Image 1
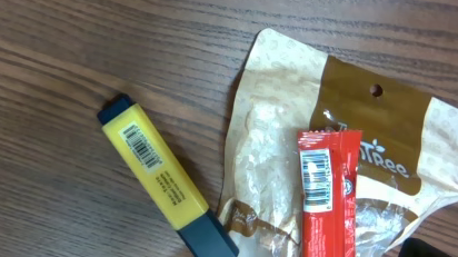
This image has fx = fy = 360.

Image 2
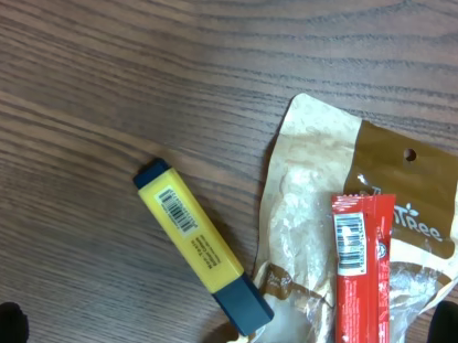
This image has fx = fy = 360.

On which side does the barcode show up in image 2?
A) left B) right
B
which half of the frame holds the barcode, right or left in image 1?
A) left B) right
B
